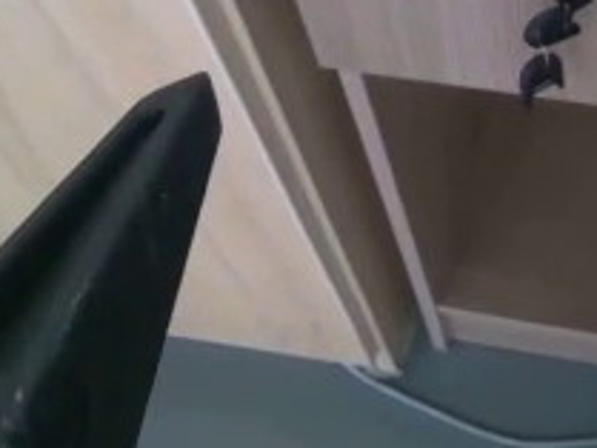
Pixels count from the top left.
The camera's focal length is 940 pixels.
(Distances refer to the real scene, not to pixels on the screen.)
Q: How far does the spot at (592, 1) sit from the spot at (407, 446)? No need to be exact.
A: Around 674 millimetres, point to point.
Q: What depth does the camera see the spot at (298, 89) at? No need to be exact.
A: It's roughly 593 millimetres from the lens.
Q: Let me know the depth of the spot at (364, 112). No need to be exact.
A: Depth: 607 millimetres.
Q: The spot at (78, 78) is how far from the camera? No need to be exact.
A: Depth: 575 millimetres.
Q: How far is the spot at (215, 335) from me, looking through this camera? No need to be exact.
A: Roughly 970 millimetres.
Q: Is the spot at (592, 1) out past 210 millimetres from the camera? (Y/N)
A: Y.
Q: Between the spot at (329, 232) and the spot at (407, 446), which is nearer the lens?
A: The spot at (329, 232), by the look of it.
Q: Checking: how far is the spot at (364, 112) from the spot at (298, 89)? No need to be exact.
A: Best guess: 45 millimetres.
